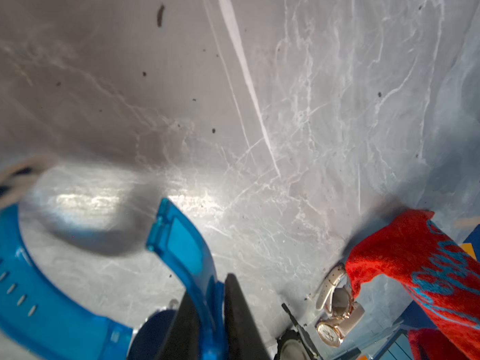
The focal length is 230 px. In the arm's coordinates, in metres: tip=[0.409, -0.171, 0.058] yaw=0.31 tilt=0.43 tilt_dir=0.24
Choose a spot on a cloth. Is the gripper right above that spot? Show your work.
Cloth: at (477, 311)
Where the gripper would land: (184, 219)
Gap right in the picture ≈ 0.213 m
Gap up in the picture ≈ -0.103 m
Picture right, in the arm's axes = (cos(yaw), sin(yaw)) = (cos(0.31), sin(0.31)) = (0.952, 0.305)
Picture up, in the arm's axes = (-sin(yaw), cos(yaw)) = (-0.305, 0.952)
Move = gap right × picture right + gap up × picture up = 0.213 × (0.952, 0.305) + (-0.103) × (-0.305, 0.952) = (0.234, -0.033) m
Target = tip + move = (0.409, -0.171) + (0.234, -0.033) = (0.643, -0.204) m
Length of the move = √(0.234² + (-0.033)²) = 0.236 m
Lined up (within 0.02 m)? 0.236 ≥ 0.02, so no
